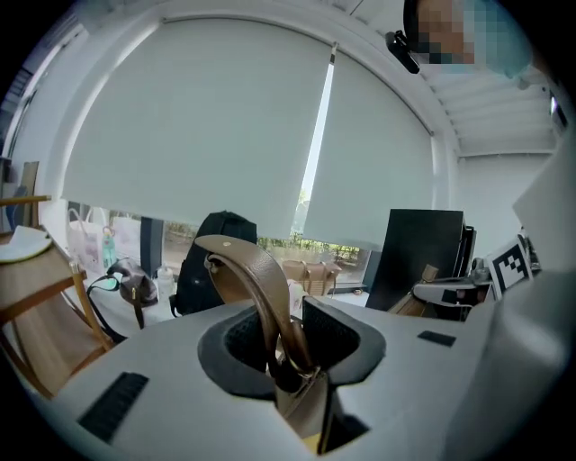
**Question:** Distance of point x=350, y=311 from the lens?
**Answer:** 7.2 centimetres.

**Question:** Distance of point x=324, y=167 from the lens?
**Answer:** 71.0 centimetres.

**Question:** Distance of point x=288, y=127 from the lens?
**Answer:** 64.3 centimetres.

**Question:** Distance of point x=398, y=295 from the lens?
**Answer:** 46.5 centimetres.

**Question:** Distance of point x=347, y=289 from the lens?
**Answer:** 99.7 centimetres.

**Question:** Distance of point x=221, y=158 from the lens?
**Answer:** 57.3 centimetres.

